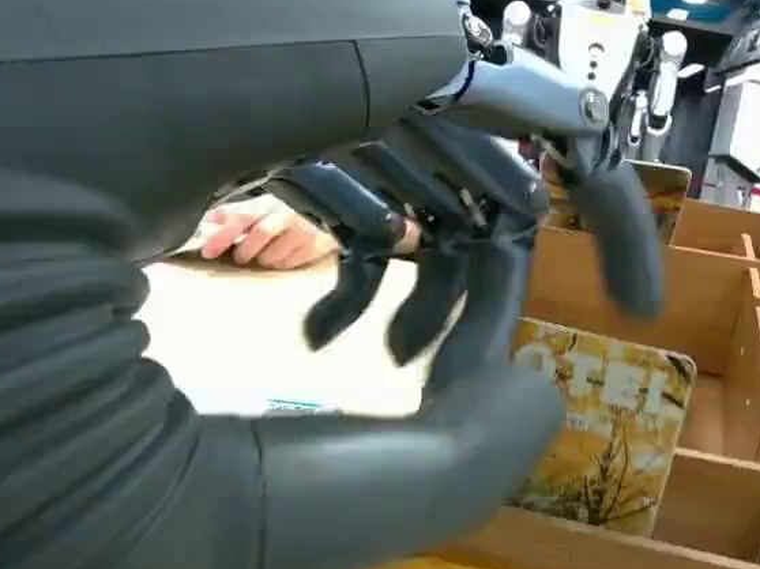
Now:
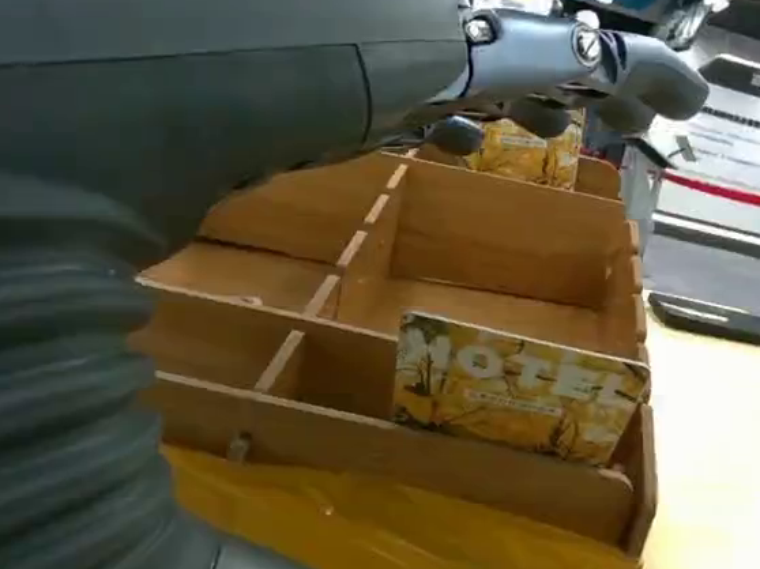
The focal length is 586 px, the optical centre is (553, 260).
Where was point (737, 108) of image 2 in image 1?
out of view
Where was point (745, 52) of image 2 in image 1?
out of view
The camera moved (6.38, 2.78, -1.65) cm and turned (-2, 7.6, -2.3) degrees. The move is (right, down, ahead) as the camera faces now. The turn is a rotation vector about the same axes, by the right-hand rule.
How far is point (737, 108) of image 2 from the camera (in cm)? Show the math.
In image 1: out of view, so can't triangulate
Depth by eye: about 584.8 cm
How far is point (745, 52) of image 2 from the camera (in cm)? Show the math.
In image 1: out of view, so can't triangulate
Depth by eye: about 576.9 cm
